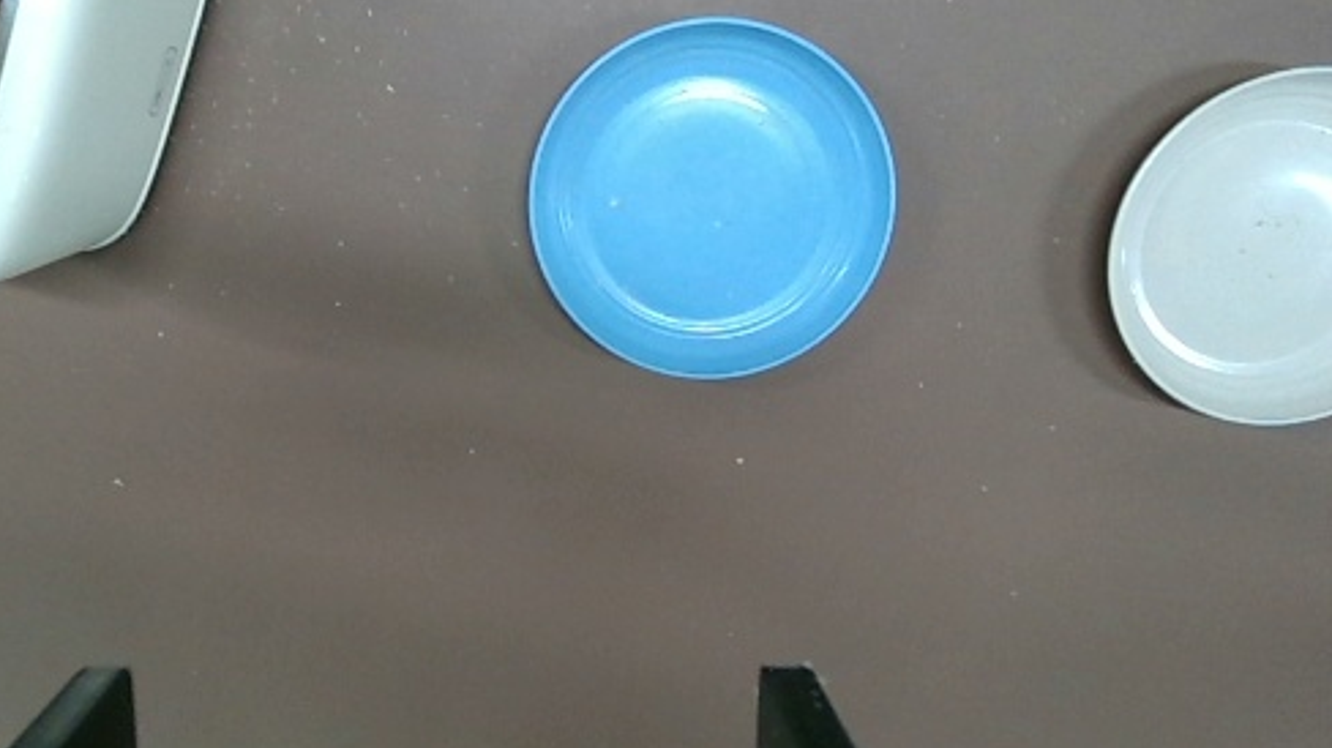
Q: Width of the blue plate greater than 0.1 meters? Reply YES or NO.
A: YES
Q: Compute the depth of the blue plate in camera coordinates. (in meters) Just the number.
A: 0.589
